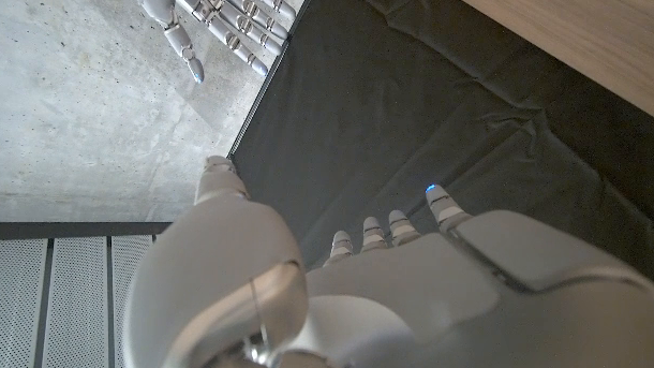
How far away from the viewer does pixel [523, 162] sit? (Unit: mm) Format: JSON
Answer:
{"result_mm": 370}
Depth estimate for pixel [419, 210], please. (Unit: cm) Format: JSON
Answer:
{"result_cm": 45.9}
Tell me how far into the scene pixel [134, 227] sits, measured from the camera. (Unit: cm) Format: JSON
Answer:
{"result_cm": 121.9}
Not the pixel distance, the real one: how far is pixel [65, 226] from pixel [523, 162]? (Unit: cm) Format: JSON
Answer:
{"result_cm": 165.2}
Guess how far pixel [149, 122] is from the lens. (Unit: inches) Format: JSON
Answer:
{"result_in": 38.7}
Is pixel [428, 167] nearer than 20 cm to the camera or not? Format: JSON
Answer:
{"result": false}
